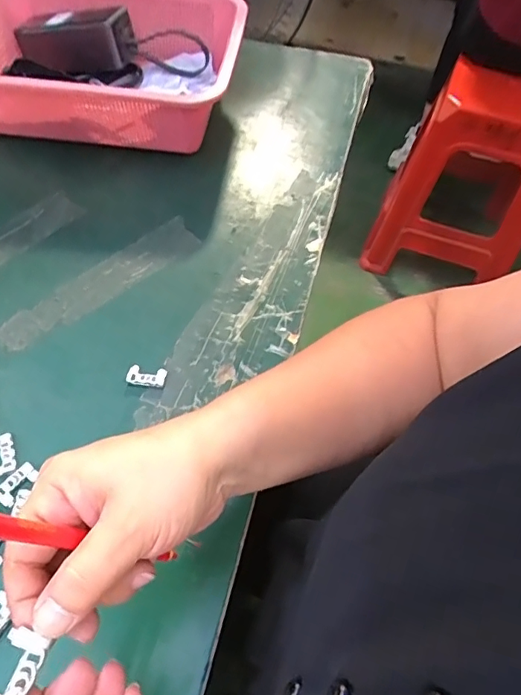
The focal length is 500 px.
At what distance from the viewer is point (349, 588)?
0.705 ft

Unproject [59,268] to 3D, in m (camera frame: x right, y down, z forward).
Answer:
(-0.184, -0.072, 0.451)

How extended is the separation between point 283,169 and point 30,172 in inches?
10.43

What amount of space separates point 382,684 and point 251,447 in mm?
111

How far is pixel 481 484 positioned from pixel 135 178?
1.453 ft

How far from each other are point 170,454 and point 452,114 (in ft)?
4.01

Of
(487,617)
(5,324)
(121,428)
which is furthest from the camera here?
(5,324)

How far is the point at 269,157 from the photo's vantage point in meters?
0.55

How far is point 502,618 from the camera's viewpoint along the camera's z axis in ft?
0.54

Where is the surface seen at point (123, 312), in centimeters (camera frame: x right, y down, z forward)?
(-11.8, -3.0, 42.6)

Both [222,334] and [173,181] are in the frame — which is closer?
[222,334]

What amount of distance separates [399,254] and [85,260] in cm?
111.1

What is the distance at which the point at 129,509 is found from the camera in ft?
0.66

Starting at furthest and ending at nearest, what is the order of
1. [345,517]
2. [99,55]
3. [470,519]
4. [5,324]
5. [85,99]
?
1. [99,55]
2. [85,99]
3. [5,324]
4. [345,517]
5. [470,519]

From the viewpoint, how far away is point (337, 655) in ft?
0.66

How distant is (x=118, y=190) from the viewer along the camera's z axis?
0.50m

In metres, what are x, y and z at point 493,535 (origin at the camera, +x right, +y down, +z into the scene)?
(0.084, 0.068, 0.182)

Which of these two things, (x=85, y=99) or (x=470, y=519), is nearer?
(x=470, y=519)

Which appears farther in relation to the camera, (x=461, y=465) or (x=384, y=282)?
(x=384, y=282)

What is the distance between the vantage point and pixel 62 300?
429mm

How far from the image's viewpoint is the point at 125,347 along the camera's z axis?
40.2 centimetres

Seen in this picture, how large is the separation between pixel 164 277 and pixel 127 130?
17.5 centimetres

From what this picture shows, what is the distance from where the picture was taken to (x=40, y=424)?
14.25 inches
